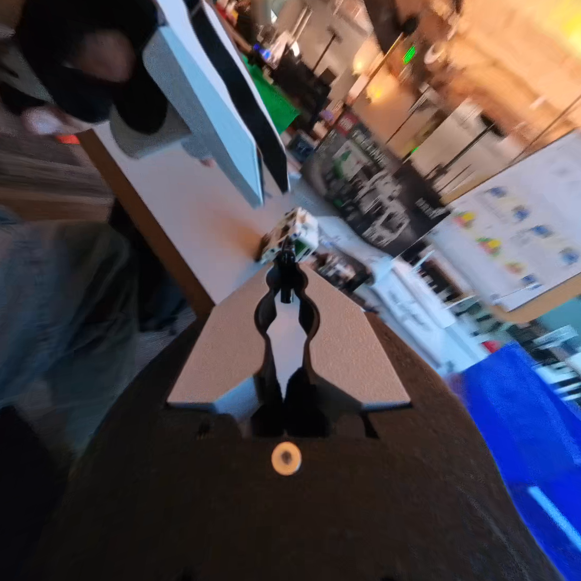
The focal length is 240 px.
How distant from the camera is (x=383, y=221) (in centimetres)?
58.6

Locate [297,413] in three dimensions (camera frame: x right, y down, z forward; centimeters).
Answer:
(0.6, 9.5, 18.7)

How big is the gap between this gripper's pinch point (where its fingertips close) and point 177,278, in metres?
0.131

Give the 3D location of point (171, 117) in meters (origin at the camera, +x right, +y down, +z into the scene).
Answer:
(-0.049, -0.071, 0.101)

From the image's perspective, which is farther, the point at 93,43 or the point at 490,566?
the point at 93,43

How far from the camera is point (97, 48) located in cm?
9.4

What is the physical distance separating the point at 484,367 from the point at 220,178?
1.871 feet

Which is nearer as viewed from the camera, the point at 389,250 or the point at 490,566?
the point at 490,566

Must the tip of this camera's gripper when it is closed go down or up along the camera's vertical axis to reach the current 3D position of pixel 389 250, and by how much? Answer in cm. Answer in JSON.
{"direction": "up", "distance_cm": 8.1}

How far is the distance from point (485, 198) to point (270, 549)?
0.788 meters

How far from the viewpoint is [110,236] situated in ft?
1.379

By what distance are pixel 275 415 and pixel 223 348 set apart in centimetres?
12.7

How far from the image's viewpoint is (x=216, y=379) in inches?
2.74

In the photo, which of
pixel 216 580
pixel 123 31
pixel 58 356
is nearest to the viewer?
pixel 216 580

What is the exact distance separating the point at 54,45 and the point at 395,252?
1.966 ft

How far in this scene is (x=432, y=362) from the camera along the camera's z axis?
1.417ft

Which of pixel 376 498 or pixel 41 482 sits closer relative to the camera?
pixel 376 498

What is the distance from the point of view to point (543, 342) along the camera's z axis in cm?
355.8

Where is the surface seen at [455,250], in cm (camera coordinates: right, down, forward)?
(39.6, -9.7, 58.3)

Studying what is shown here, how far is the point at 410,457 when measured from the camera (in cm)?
5.0

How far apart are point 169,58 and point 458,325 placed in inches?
35.13

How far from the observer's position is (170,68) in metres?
0.086

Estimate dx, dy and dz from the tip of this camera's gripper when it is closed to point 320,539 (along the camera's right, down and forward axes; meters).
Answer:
(0.006, 0.056, -0.113)

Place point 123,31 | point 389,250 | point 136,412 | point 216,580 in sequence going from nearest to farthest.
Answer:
point 216,580
point 136,412
point 123,31
point 389,250

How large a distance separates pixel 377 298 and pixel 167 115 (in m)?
0.434

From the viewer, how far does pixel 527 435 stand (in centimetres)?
29.0

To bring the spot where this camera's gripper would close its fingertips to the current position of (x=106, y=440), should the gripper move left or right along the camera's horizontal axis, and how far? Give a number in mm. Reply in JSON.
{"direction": "left", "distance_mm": 41}
